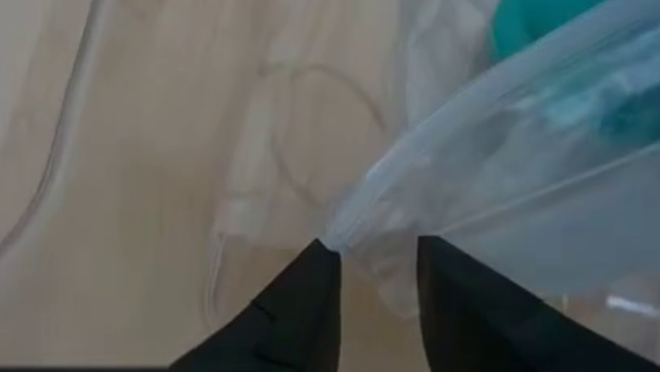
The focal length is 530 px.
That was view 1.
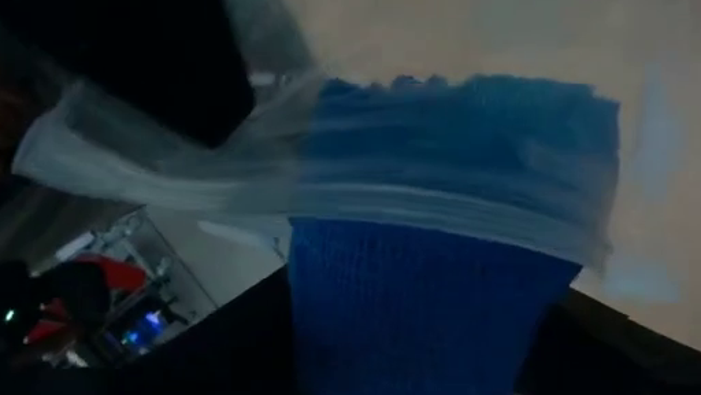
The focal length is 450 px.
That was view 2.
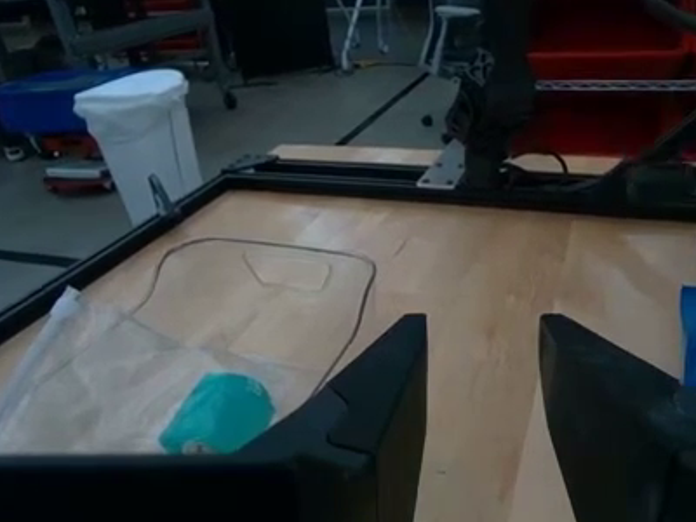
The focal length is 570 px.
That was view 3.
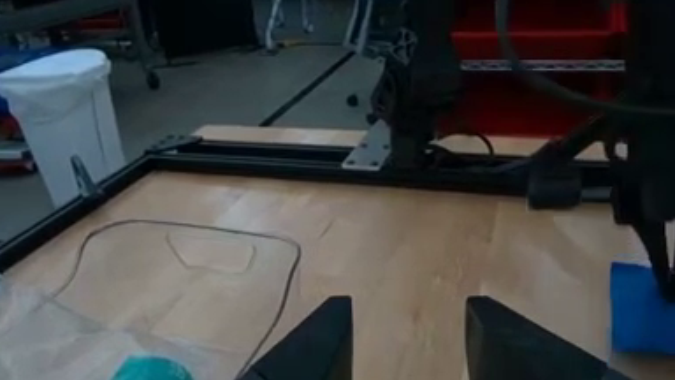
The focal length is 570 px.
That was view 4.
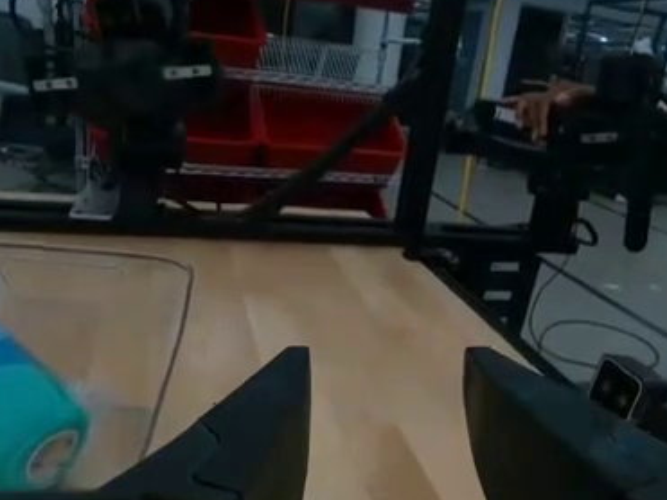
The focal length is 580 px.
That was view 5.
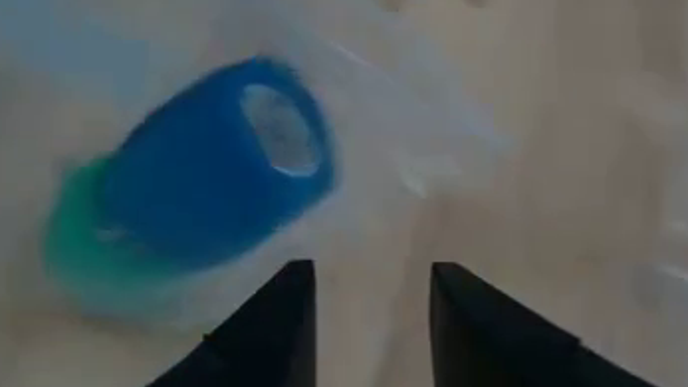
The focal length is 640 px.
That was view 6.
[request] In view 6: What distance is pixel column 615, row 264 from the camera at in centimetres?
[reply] Approx. 31.7 cm.
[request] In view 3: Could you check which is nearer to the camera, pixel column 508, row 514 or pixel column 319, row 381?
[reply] Pixel column 508, row 514.
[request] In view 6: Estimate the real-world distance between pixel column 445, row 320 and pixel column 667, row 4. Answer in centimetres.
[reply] Approx. 39.8 cm.
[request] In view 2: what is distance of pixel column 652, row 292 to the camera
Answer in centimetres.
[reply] Approx. 24.8 cm.
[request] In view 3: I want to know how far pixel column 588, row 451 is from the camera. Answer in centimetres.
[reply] Approx. 7.9 cm.
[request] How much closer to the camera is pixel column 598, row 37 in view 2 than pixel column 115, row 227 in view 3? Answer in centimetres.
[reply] 266.1 cm.
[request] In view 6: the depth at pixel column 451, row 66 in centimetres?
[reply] Approx. 35.4 cm.
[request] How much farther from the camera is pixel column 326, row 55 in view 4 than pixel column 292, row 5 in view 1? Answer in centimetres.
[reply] 454.1 cm.
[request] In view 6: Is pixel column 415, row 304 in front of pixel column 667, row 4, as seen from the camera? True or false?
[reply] True.
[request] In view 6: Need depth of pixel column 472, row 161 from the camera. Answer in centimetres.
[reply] Approx. 32.8 cm.
